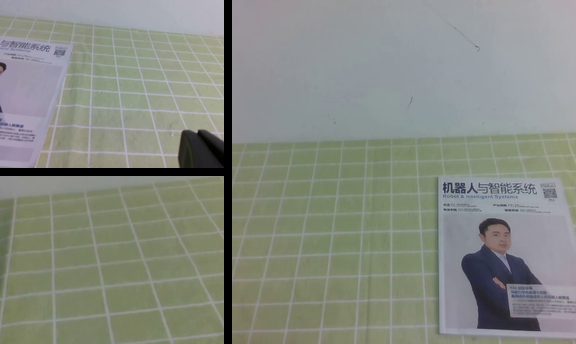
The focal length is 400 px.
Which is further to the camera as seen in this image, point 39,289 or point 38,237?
point 38,237

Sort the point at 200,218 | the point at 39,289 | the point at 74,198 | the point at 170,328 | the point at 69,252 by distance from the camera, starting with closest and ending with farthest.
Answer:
the point at 170,328 → the point at 39,289 → the point at 69,252 → the point at 200,218 → the point at 74,198

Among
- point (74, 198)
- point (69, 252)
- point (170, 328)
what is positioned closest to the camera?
point (170, 328)

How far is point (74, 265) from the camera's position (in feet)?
1.416

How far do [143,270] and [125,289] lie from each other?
3.6 centimetres

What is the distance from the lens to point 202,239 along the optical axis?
46.4 cm

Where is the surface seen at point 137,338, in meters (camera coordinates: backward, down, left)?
(-0.338, 0.067, -0.022)

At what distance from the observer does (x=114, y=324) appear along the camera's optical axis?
35.4 centimetres

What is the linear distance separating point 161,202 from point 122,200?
0.053m

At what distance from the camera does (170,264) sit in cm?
42.6

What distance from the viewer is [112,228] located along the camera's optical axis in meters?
0.495

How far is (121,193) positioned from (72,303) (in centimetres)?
24.3

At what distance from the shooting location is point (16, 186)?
22.46 inches

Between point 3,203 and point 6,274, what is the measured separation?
175mm

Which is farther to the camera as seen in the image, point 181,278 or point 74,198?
point 74,198

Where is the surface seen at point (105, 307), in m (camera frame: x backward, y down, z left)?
(-0.373, 0.045, 0.006)

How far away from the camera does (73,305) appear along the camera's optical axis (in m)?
0.379

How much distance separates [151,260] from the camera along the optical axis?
43.5 centimetres

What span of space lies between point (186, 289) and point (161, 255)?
0.207 feet

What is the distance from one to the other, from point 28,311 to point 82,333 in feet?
0.197

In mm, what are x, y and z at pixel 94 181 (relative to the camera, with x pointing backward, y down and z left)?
(-581, -112, 25)

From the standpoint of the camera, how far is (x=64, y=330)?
1.149 feet
